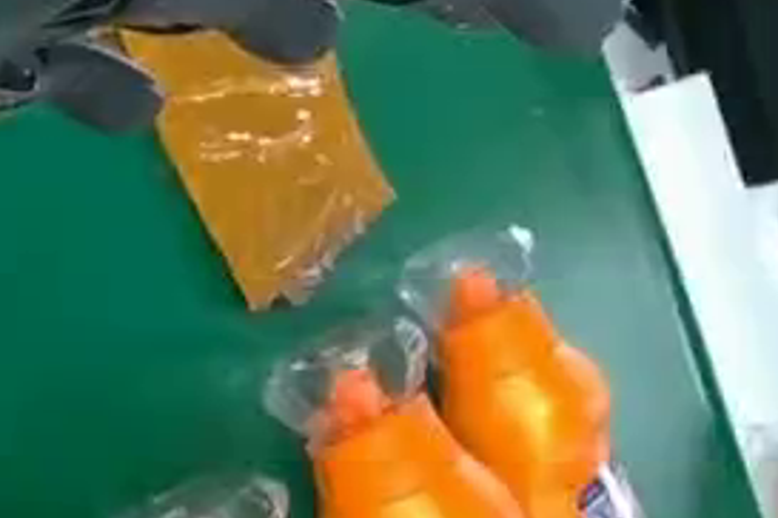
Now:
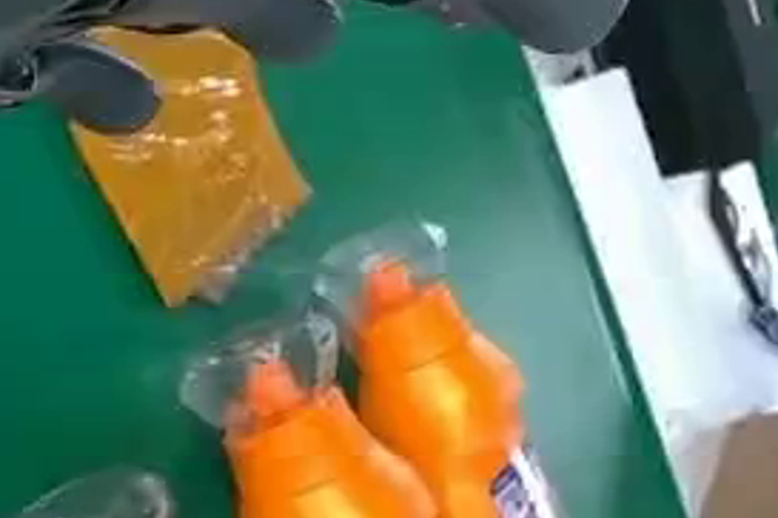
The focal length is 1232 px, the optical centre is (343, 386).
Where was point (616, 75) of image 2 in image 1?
[699, 82]
